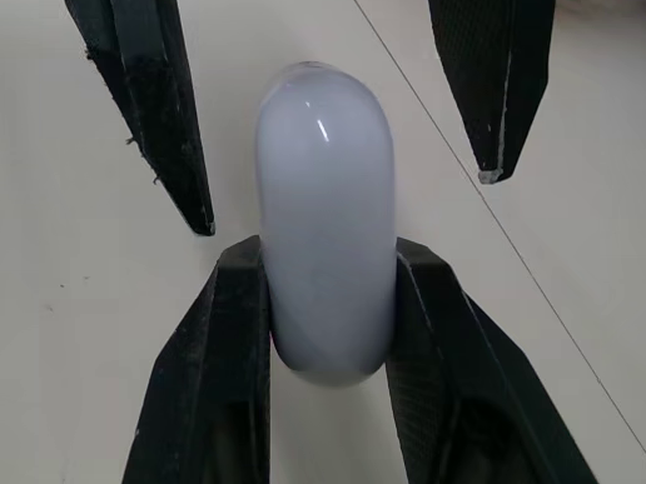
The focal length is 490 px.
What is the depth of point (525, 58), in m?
0.076
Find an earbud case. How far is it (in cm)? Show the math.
Position in the image: (324, 224)
Edge pixels: (323, 65), (329, 381)
Apparent span = √((329 − 323)² + (381 − 65)²) = 316 px
Actual span ≈ 4.9 cm
Distance from the camera = focal length × actual span ÷ apparent span = 490 × 4.9 ÷ 316 = 7.6 cm
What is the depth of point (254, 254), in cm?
8.3
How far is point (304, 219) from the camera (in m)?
0.071
